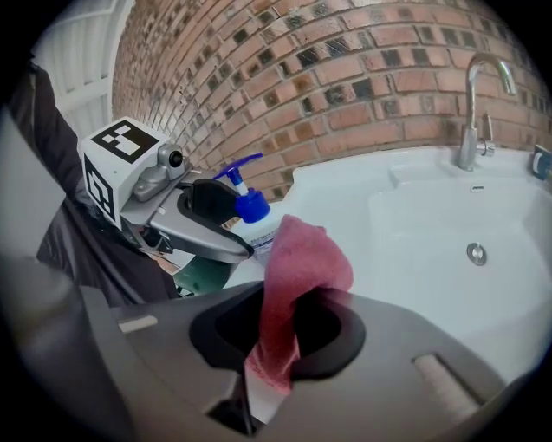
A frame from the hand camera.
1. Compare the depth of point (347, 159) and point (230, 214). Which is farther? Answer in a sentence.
Point (347, 159) sits farther back.
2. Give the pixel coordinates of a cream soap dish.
I don't see any cream soap dish in this image.
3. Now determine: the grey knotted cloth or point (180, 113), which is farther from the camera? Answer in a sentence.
I don't see the grey knotted cloth anywhere in the frame.
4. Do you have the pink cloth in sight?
Yes.
